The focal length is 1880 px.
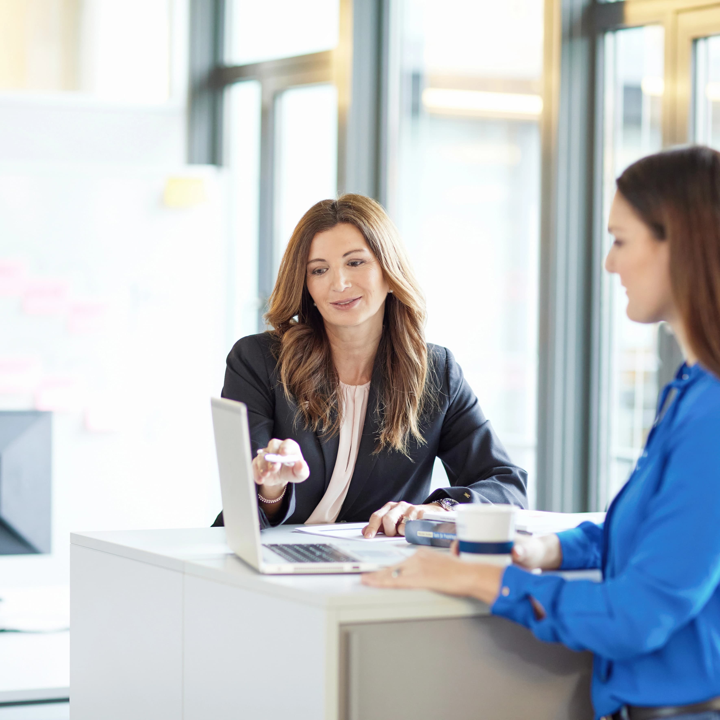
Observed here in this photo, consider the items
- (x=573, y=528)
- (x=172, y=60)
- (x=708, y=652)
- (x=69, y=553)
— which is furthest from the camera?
(x=172, y=60)

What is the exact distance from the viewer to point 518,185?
7340mm

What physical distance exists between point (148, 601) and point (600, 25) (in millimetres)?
3867

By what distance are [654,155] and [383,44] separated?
5.37 m

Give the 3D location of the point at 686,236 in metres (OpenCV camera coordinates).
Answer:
(0.41, -0.15, 2.36)

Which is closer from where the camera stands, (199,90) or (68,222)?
(68,222)

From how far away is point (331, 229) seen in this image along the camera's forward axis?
4301 mm

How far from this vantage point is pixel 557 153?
6.48 metres

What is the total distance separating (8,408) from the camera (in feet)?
23.1

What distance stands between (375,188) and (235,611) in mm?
5295

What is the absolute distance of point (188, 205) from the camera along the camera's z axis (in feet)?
24.9

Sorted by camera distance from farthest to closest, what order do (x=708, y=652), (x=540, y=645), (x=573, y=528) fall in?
(x=573, y=528), (x=540, y=645), (x=708, y=652)

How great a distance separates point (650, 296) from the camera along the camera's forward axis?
2.49m

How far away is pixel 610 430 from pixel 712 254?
14.0ft

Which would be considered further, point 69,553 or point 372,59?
point 372,59

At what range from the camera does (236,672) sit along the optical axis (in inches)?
108

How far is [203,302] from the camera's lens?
764 cm

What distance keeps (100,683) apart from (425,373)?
136 cm

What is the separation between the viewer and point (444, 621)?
8.53 ft

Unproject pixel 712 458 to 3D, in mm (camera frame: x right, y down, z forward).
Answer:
(419, 117, 2242)

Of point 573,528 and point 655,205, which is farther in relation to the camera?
point 573,528

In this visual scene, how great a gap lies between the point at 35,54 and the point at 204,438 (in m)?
2.05

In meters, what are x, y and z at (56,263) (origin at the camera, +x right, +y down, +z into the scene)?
(-1.17, -0.37, 7.27)
